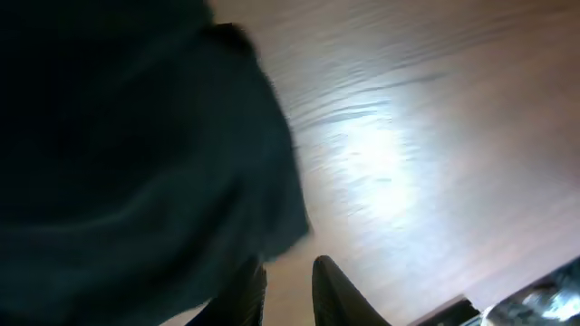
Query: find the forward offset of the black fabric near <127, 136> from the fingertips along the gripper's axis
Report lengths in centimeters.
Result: 6.3 centimeters.
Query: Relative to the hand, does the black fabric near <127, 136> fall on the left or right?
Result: Left.
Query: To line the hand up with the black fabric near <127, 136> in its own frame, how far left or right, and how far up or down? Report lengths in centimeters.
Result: Left: 7.8 centimeters and up: 2.3 centimeters.
